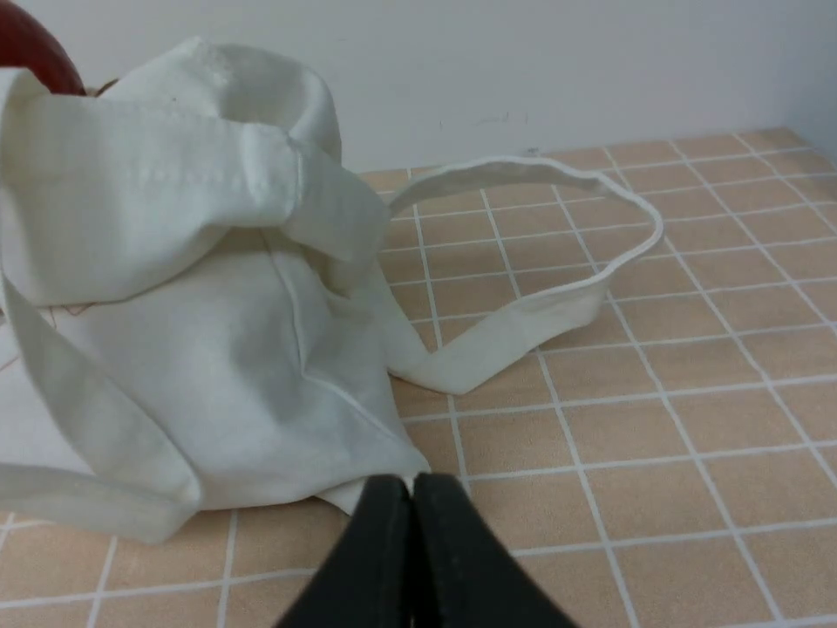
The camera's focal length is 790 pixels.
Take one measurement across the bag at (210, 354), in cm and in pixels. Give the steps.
Physical span ≈ 17.0 cm
Endpoints: (187, 519), (255, 49)
Apparent span = √((255 - 187)² + (519 - 49)²) = 475 px
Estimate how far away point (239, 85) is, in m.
0.28
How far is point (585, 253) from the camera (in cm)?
47.7
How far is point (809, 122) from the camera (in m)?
0.60
